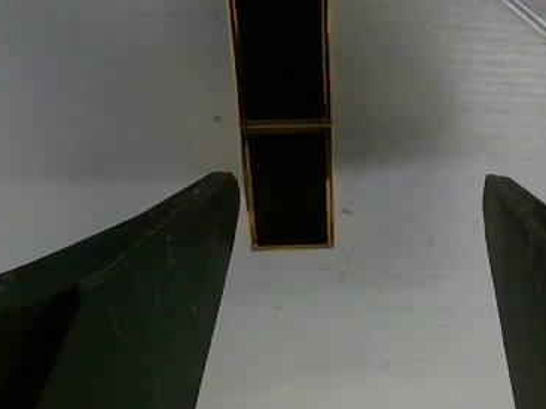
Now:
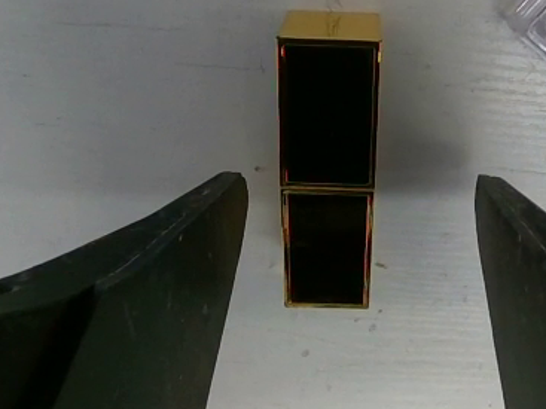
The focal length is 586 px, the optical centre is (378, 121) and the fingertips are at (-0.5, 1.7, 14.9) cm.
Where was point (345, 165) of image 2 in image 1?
[301, 101]
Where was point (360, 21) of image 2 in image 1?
out of view
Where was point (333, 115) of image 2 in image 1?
[287, 50]
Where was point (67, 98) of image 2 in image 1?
[21, 59]
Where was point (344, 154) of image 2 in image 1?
[299, 89]
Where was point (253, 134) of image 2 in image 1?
[211, 84]
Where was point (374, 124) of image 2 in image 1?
[325, 53]
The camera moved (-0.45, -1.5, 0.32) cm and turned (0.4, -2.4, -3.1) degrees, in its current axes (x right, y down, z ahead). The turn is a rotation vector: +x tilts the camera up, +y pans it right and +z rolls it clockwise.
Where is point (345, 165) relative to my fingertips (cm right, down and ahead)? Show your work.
In image 1: (301, 101)
Lens distortion: small
Without the rotation = (301, 101) rotated by (-0.4, 2.4, 3.1) degrees = (327, 102)
Shift in y = 102 - 165 = -63 px
Pixels from centre = 102 - 121 = -19 px
Depth = (focal length · move down - pixels from centre · move ahead) / shift = (586 · (-1.5) - (-19) · 0.32) / (-63) = (-879 - (-6.08)) / (-63) = -872.92 / (-63) = 13.9 cm
Right of the camera = (x - centre x) · depth / focal length = (345 - 378) · 13.9 / 586 = -0.8 cm
Down from the camera = (y - centre y) · depth / focal length = (165 - 121) · 13.9 / 586 = 1.0 cm
Offset = (right, down, depth) - fingertips = (-0.8, 1.0, 13.9) - (-0.5, 1.7, 14.9) = (-0.3, -0.7, -1.0) cm
Would closing now pinch that exact spot? maybe
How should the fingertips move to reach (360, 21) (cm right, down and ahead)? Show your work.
In image 1: out of view, so can't triangulate
Depth ≈ 13.7 cm
Right of the camera = (x - centre x) · depth / focal length = (360 - 378) · 13.7 / 586 = -0.4 cm
Down from the camera = (y - centre y) · depth / focal length = (21 - 121) · 13.7 / 586 = -2.3 cm
Offset = (right, down, depth) - fingertips = (-0.4, -2.3, 13.7) - (-0.5, 1.7, 14.9) = (0.1, -4.0, -1.2) cm
Would closing now pinch that exact spot? no
